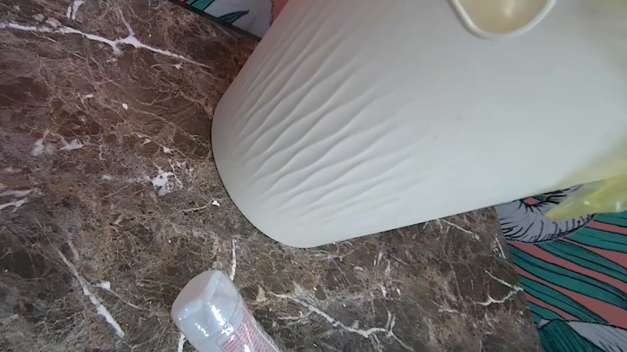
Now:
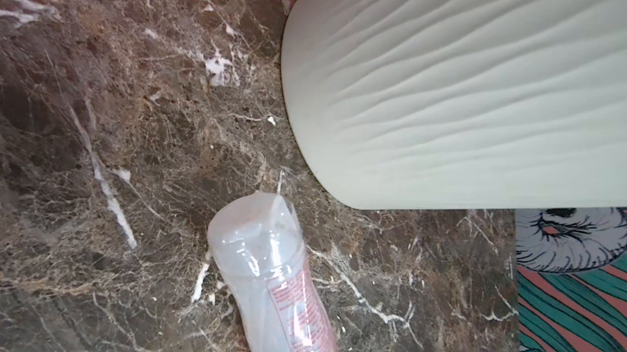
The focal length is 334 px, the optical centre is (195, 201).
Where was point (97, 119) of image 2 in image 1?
[79, 252]
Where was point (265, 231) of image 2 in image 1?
[204, 304]
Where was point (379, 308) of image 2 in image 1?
[356, 326]
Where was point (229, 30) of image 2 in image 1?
[166, 150]
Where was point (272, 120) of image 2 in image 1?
[216, 202]
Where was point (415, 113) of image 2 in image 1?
[302, 182]
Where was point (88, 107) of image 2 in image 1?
[71, 246]
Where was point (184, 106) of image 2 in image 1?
[141, 219]
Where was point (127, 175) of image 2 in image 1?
[107, 284]
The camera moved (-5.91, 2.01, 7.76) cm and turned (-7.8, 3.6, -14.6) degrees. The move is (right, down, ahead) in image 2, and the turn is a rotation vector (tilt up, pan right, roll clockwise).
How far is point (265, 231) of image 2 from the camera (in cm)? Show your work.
In image 1: (204, 304)
Lens distortion: small, but non-square pixels can throw off triangulation
Estimated depth ≈ 18.1 cm
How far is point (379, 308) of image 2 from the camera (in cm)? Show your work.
In image 1: (356, 326)
Lens distortion: small, but non-square pixels can throw off triangulation
Estimated depth ≈ 34.5 cm
